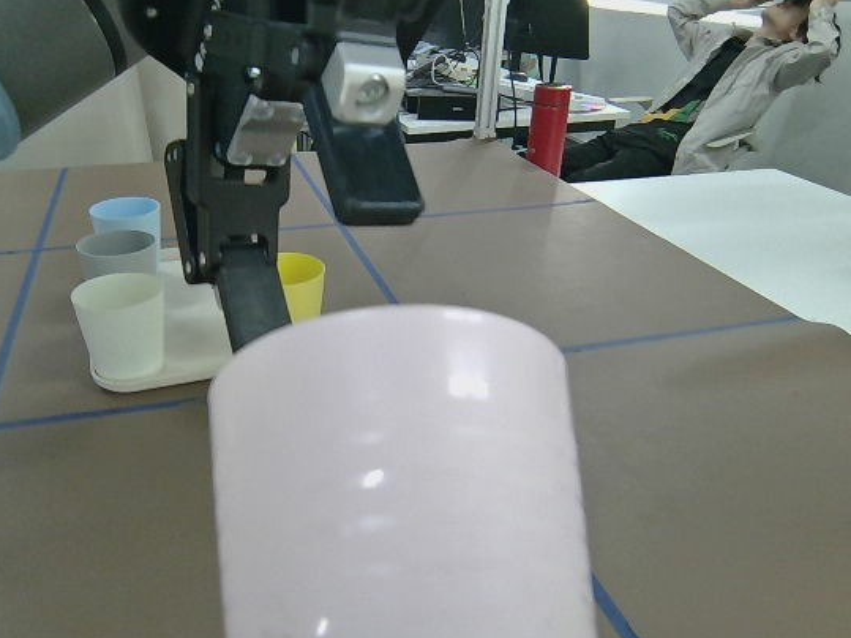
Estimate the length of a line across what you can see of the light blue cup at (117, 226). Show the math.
Physical span ≈ 7.0 cm
Endpoints: (93, 226), (160, 226)
Span in the image = 160 − 93 = 67 px
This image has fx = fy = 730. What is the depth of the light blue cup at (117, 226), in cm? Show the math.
Distance from the camera = focal length × physical span / span in the image = 730 × 7.0 / 67 = 76.3 cm
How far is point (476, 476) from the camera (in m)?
0.117
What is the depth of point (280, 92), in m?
0.221
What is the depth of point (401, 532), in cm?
11.3
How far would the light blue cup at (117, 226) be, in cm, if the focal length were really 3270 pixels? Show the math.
Distance from the camera = focal length × physical span / span in the image = 3270 × 7.0 / 67 = 341.6 cm
